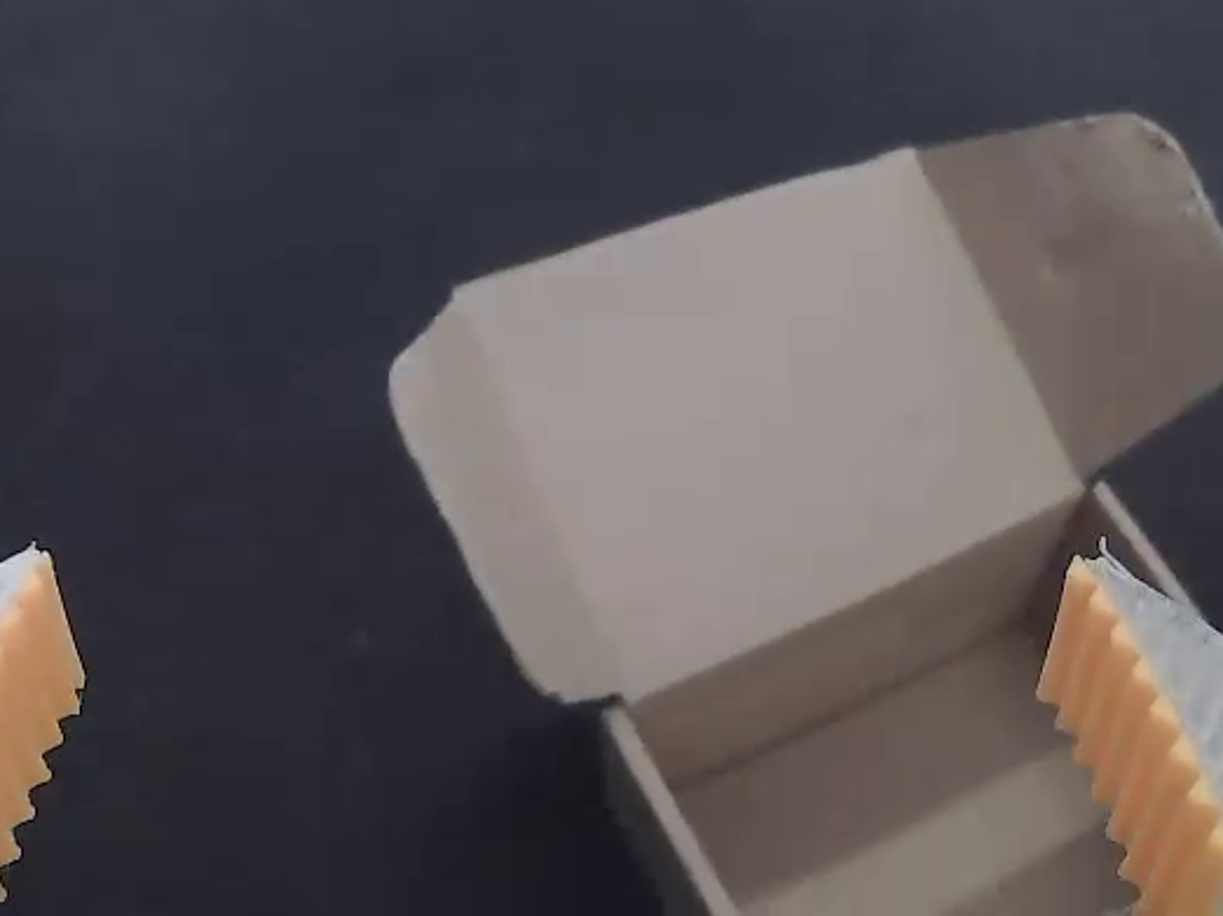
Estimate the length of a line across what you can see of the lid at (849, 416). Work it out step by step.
Physical size ≈ 12.5 cm
Edge pixels: (752, 195), (917, 570)
Size in pixels = sqrt((917 - 752)^2 + (570 - 195)^2) = 410 px
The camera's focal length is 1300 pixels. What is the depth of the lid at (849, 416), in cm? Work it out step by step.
Distance = focal length * physical size / size in pixels = 1300 * 12.5 / 410 = 39.6 cm
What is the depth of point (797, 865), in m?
0.396
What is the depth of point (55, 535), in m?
0.489
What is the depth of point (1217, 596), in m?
0.449
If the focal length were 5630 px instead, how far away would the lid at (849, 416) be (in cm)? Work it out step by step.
Distance = focal length * physical size / size in pixels = 5630 * 12.5 / 410 = 171.6 cm
